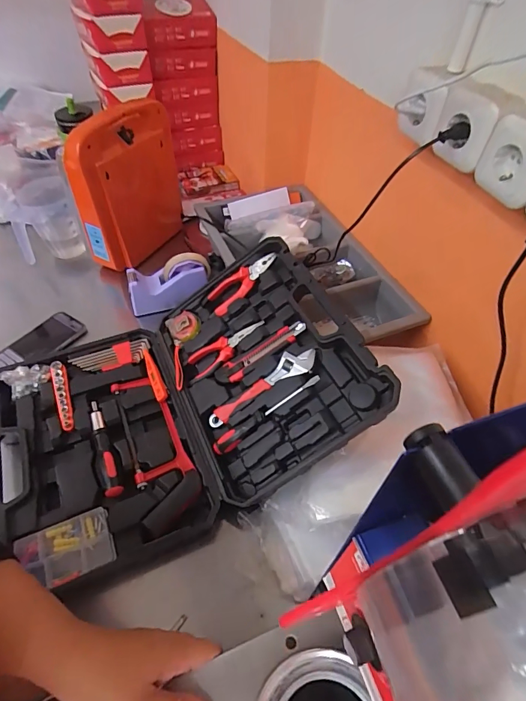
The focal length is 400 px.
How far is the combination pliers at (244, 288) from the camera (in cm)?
69.4
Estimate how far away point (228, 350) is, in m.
0.651
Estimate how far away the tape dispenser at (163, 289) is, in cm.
79.1
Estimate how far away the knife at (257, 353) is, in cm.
62.4
